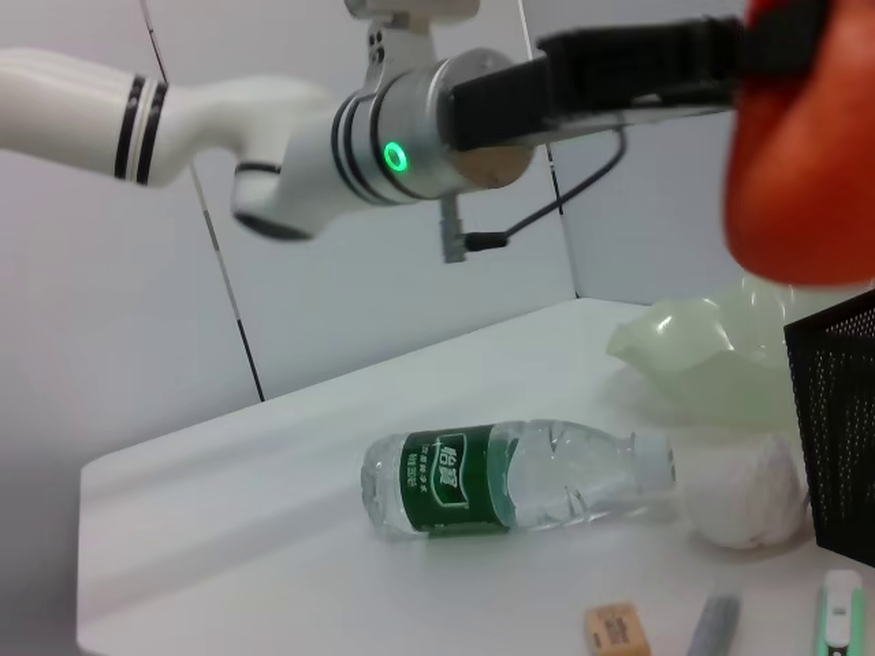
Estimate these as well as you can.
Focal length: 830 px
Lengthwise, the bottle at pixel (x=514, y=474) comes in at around 0.176 m.
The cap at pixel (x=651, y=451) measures 0.022 m across.
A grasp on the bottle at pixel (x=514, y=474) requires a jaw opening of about 0.059 m.
